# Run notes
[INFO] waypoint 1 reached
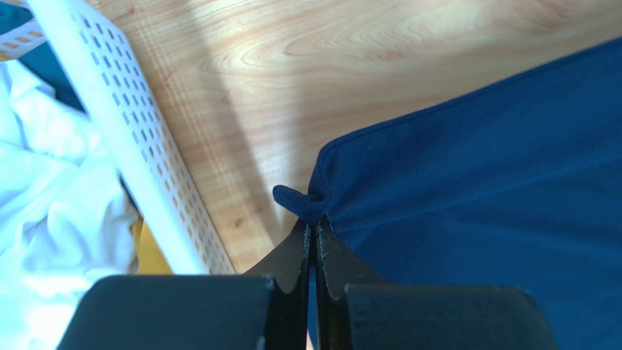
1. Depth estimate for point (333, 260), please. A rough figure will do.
87 millimetres
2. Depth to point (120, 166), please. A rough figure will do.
140 millimetres
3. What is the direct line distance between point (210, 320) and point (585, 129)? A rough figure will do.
291 millimetres
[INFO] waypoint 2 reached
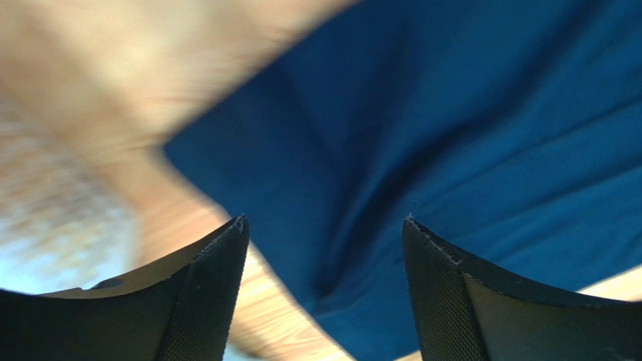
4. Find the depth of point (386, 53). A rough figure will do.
176 millimetres
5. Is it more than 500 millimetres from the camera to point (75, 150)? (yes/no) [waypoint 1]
no
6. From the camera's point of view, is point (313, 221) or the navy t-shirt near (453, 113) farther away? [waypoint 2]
point (313, 221)
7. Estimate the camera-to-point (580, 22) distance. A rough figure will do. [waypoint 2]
173 millimetres
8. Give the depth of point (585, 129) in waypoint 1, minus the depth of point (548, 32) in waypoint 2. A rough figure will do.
54 millimetres
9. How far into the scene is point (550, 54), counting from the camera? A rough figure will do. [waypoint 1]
214 millimetres
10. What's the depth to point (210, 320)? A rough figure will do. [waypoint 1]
30 millimetres
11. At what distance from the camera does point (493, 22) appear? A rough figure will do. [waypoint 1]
210 millimetres
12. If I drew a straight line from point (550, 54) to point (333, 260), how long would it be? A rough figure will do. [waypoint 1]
228 millimetres
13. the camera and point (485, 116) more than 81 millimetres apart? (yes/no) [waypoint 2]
yes
